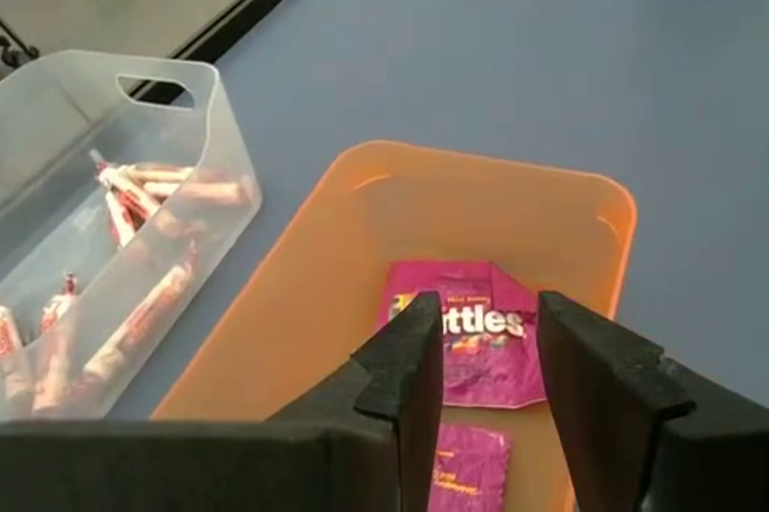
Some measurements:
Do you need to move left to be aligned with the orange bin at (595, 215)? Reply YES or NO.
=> NO
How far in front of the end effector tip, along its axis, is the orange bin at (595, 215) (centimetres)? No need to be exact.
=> 10
